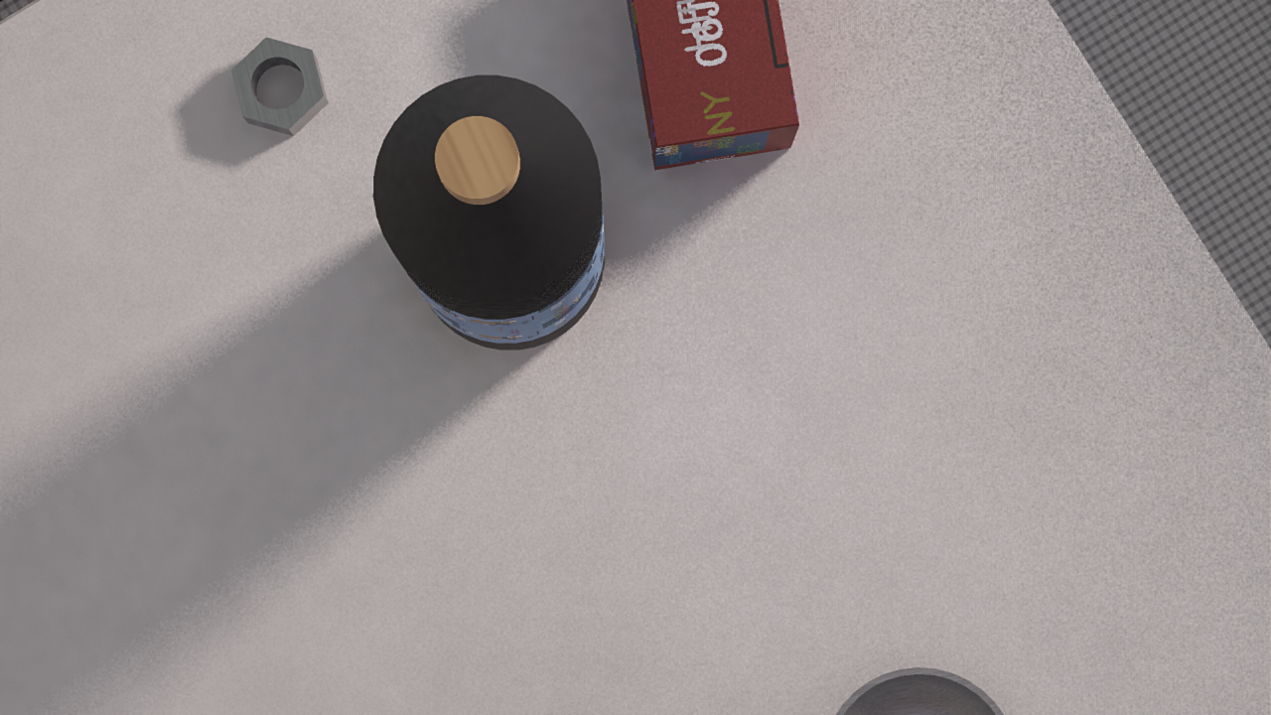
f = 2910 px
[request] Next: the bottle at (494, 210) or the surface at (507, 71), which is closer to the camera?
[reply] the bottle at (494, 210)
[request] Next: the surface at (452, 134) or the nut at (270, 59), which is closer to the camera?
[reply] the surface at (452, 134)
[request] How far back from the lens is the surface at (537, 337)? I need it in meters.
[reply] 1.31 m
[request] Does the gap between the lens and the surface at (720, 98) exceed 0.59 m?
[reply] yes
[request] Not the pixel distance, the real one: how far is the bottle at (494, 210) from the surface at (507, 71)? I need it in meters.
[reply] 0.30 m
